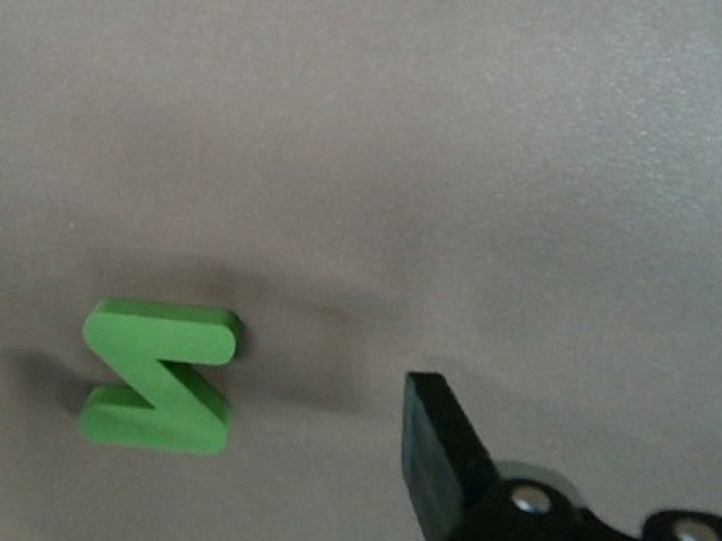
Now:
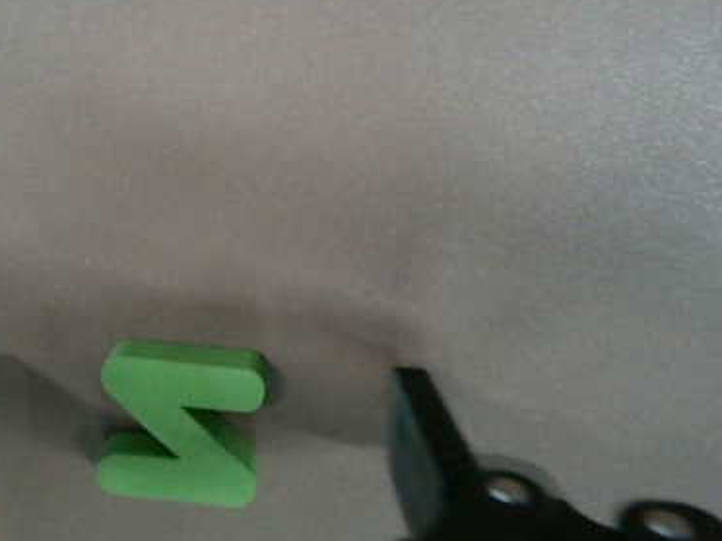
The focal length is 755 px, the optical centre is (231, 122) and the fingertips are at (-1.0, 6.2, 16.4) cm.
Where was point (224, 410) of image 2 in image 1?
[196, 363]
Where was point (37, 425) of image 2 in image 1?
[24, 379]
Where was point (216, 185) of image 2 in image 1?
[191, 153]
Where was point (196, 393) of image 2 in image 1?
[170, 347]
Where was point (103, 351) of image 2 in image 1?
[86, 309]
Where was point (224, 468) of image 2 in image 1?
[197, 418]
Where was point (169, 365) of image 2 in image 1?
[147, 321]
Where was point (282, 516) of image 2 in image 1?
[252, 465]
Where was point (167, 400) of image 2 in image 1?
[144, 353]
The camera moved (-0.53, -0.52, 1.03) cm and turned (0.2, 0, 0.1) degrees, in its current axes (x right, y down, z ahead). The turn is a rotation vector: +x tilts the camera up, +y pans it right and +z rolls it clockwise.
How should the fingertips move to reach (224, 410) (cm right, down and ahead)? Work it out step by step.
Match in image 1: (196, 363)
Lens distortion: small
With the camera's turn undone = (196, 363) rotated by (-0.2, 0, -0.1) degrees = (196, 366)
Parallax in y = 366 - 410 = -44 px
Pixels from centre = 366 - 122 = 244 px
Depth = (focal length * move down - pixels from centre * move ahead) / parallax = (755 * (-0.52) - 244 * 1.03) / (-44) = (-392.6 - 251.32) / (-44) = -643.92 / (-44) = 14.6 cm
Right of the camera = (x - centre x) * depth / focal length = (224 - 231) * 14.6 / 755 = -0.1 cm
Down from the camera = (y - centre y) * depth / focal length = (410 - 122) * 14.6 / 755 = 5.6 cm
Offset = (right, down, depth) - fingertips = (-0.1, 5.6, 14.6) - (-1.0, 6.2, 16.4) = (0.9, -0.6, -1.8) cm
Is that point where the fingertips would close? yes
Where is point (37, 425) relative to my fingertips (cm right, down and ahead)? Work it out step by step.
Match in image 1: (24, 379)
Lens distortion: small
With the camera's turn undone = (24, 379) rotated by (-0.2, 0, -0.1) degrees = (24, 382)
Parallax in y = 382 - 425 = -43 px
Pixels from centre = 382 - 122 = 260 px
Depth = (focal length * move down - pixels from centre * move ahead) / parallax = (755 * (-0.52) - 260 * 1.03) / (-43) = (-392.6 - 267.8) / (-43) = -660.4 / (-43) = 15.4 cm
Right of the camera = (x - centre x) * depth / focal length = (37 - 231) * 15.4 / 755 = -4.0 cm
Down from the camera = (y - centre y) * depth / focal length = (425 - 122) * 15.4 / 755 = 6.2 cm
Offset = (right, down, depth) - fingertips = (-4.0, 6.2, 15.4) - (-1.0, 6.2, 16.4) = (-3.0, 0.0, -1.0) cm
Is that point where the fingertips would close? maybe
